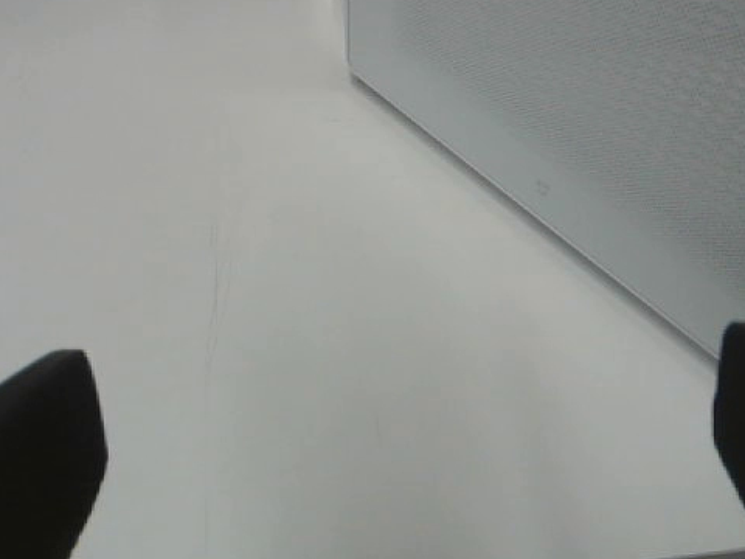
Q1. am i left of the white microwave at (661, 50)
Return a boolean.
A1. True

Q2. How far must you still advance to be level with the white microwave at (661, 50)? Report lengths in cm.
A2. 22.5

